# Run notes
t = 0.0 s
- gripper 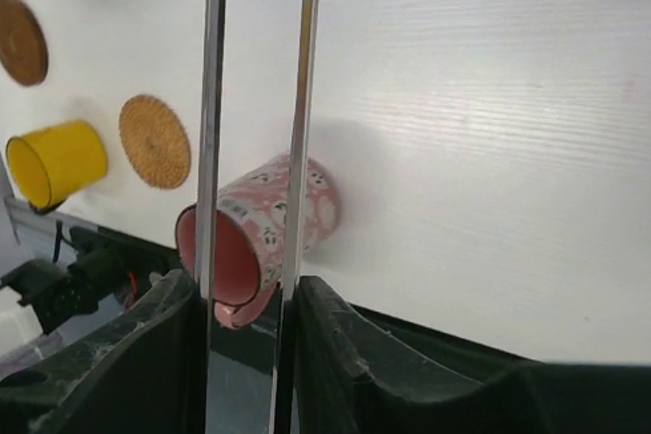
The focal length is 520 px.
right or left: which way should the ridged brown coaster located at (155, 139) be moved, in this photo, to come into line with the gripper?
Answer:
Right.
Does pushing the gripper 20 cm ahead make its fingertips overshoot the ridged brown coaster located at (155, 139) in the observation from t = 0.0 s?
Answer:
No.
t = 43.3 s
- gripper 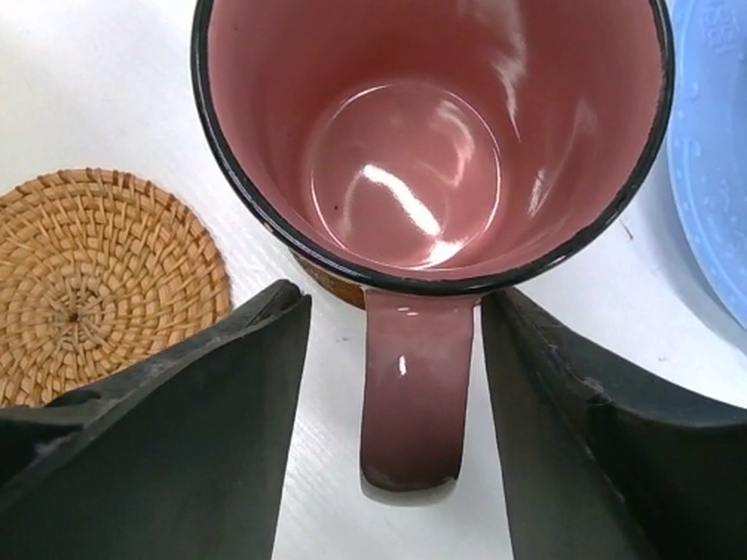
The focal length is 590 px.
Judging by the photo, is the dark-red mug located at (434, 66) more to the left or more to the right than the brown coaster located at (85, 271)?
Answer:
Right.
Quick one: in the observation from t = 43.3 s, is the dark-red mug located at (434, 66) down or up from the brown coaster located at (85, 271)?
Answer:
Up.
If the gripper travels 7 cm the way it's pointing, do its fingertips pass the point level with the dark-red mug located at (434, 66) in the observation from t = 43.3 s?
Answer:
Yes.
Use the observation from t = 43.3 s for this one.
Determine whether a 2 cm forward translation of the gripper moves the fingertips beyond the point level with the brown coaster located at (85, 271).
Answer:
No.
